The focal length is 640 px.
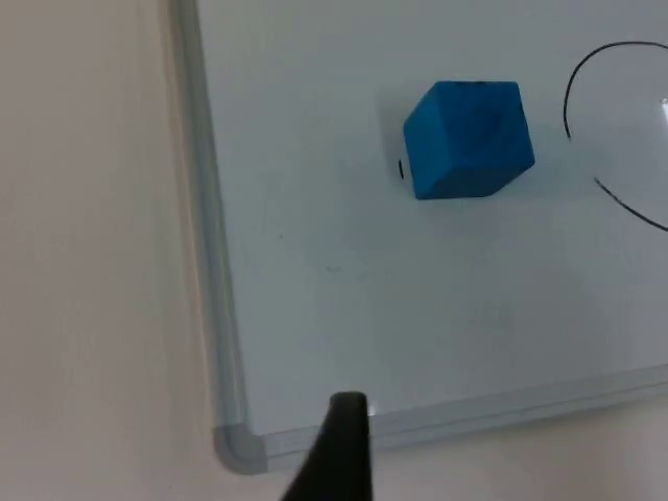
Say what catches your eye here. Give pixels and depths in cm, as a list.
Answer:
- blue cube (470, 139): 33.0 cm

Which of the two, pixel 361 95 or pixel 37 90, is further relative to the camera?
pixel 361 95

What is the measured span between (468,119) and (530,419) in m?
0.163

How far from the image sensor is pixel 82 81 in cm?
34.2

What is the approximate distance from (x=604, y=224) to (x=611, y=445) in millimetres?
132

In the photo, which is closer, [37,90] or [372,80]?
[37,90]

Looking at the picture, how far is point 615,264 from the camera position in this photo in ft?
1.284

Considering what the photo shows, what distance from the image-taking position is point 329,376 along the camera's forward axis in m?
0.323

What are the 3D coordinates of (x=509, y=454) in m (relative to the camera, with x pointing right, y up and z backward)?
(0.090, -0.101, -0.336)

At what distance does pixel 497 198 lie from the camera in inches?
15.10

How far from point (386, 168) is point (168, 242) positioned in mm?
130

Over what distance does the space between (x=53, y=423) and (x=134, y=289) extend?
6.9 centimetres

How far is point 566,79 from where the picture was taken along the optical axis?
42.8 cm

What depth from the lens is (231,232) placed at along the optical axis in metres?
0.334

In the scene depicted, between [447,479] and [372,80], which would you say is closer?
[447,479]

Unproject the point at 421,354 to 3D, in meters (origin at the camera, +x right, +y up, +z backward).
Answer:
(0.044, -0.049, -0.340)

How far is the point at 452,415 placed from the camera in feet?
1.097

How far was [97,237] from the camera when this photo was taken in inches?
12.47
